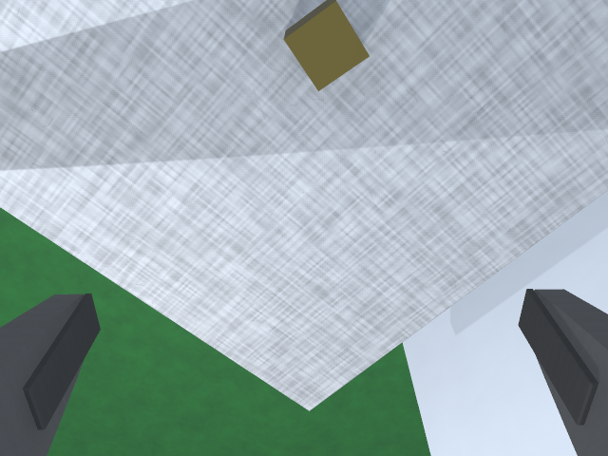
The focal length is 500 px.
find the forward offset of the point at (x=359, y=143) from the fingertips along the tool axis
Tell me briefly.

Around 30.9 cm forward.

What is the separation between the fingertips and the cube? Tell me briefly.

Approximately 26.7 cm.

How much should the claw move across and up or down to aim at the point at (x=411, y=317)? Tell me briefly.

Roughly 10.4 cm right and 24.5 cm down.

